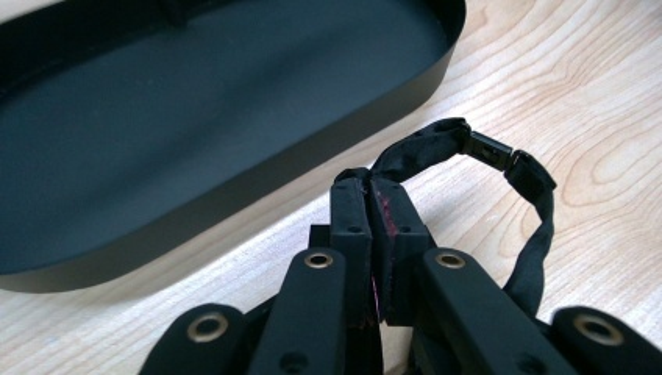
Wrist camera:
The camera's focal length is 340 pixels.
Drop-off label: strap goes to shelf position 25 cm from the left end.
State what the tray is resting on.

A light wood-grain surface.

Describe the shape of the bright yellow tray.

The tray is dark, not yellow; it has rounded ends.

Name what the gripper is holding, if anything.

A black fabric strap with a buckle.

From the camera's viewpoint, is the point at x=498, y=242 closer in than the worktop at x=592, y=71? True or false?

true

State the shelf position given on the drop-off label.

The label gives the shelf position as 25 cm from the left end.

Now determine: the point at x=117, y=197 or the glossier plastic buckle at x=498, y=157, which is farther from the camera? Reply in plain English.

Of the point at x=117, y=197 and the glossier plastic buckle at x=498, y=157, the one farther from the camera is the point at x=117, y=197.

What's nearer the camera in this picture, the point at x=255, y=233 or the oval tray at x=195, y=117? Reply in plain English.

In the comparison between the point at x=255, y=233 and the oval tray at x=195, y=117, the closer to the camera is the point at x=255, y=233.

